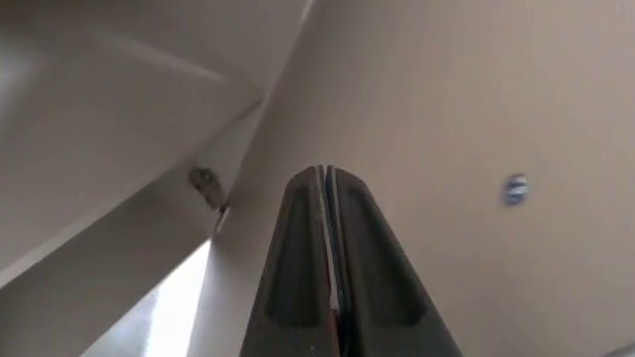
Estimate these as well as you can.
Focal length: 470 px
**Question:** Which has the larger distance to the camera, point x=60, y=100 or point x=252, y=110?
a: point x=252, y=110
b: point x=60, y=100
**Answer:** a

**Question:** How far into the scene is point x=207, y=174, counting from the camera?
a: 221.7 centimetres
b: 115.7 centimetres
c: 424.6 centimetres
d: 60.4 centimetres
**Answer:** d

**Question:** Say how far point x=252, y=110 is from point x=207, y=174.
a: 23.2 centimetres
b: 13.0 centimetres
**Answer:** b

